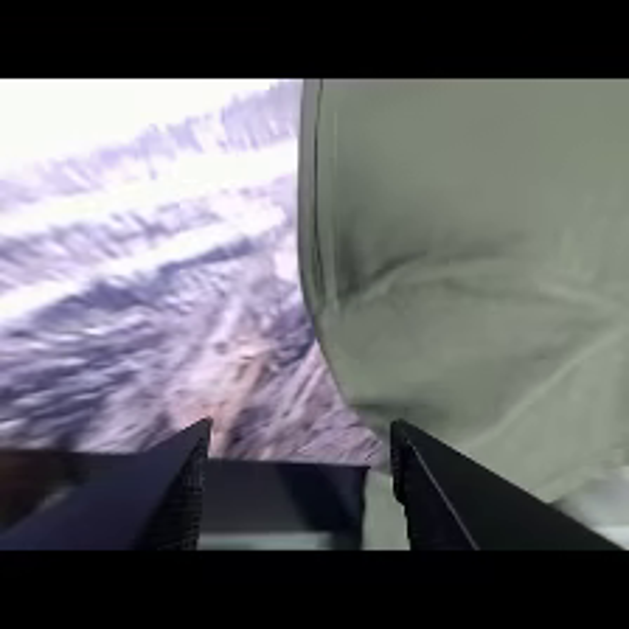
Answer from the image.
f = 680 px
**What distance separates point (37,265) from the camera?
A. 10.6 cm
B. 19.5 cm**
B. 19.5 cm

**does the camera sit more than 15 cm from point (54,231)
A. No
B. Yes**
B. Yes

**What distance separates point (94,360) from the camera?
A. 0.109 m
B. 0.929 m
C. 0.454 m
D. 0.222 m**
D. 0.222 m

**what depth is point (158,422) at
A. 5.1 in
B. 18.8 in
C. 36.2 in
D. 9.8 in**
D. 9.8 in

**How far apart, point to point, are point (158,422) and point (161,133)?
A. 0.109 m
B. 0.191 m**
A. 0.109 m

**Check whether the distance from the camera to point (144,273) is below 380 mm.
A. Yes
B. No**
A. Yes

